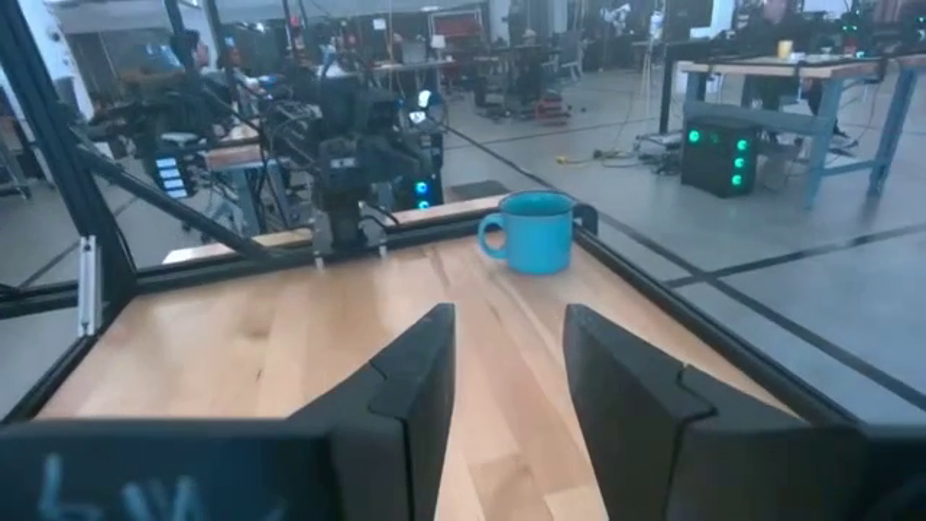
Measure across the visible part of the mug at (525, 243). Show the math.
True span ≈ 12.9 cm
Endpoints: (525, 191), (525, 274)
Span in the image = 274 - 191 = 83 px
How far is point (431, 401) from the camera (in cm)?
7.5
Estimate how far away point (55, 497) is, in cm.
3.6
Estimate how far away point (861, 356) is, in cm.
177.8
